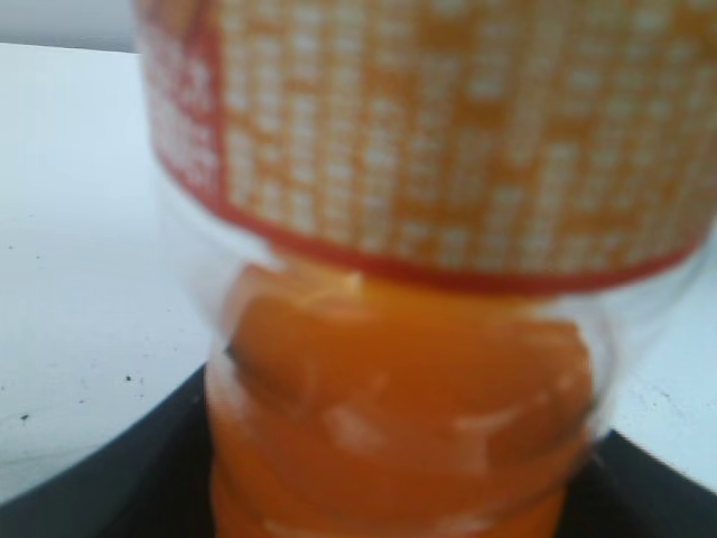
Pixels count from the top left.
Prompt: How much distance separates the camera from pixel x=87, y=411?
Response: about 6.6 inches

